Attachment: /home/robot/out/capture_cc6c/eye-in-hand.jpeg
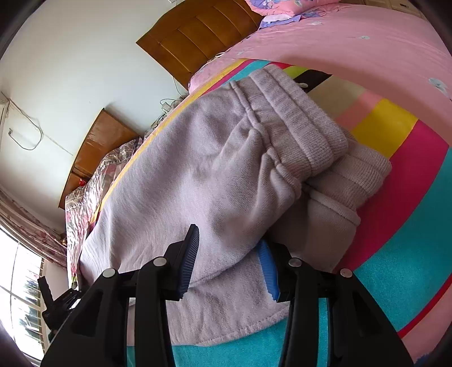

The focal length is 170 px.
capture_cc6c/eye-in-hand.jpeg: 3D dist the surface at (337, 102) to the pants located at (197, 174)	16.8 cm
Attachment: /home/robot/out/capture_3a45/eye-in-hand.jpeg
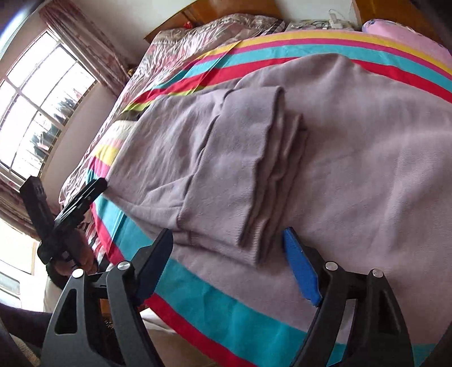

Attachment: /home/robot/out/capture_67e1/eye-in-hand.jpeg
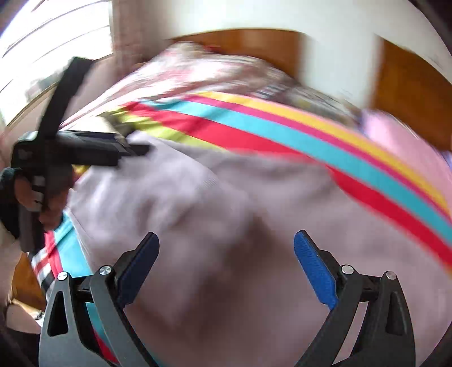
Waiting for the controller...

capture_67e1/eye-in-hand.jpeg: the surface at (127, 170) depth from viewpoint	24.0 cm
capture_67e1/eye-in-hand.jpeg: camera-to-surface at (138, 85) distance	118.5 cm
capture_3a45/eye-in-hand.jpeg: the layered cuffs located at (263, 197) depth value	12.3 cm
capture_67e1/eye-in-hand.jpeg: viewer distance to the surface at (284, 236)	17.0 cm
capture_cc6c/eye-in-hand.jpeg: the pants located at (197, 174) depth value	16.2 cm
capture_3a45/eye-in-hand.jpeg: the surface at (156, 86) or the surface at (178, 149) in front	the surface at (178, 149)
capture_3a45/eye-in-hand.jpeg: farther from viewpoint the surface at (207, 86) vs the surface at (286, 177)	the surface at (207, 86)
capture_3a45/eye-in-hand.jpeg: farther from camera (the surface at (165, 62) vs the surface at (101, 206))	the surface at (165, 62)
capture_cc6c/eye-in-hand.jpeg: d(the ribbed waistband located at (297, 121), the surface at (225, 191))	7.3 cm
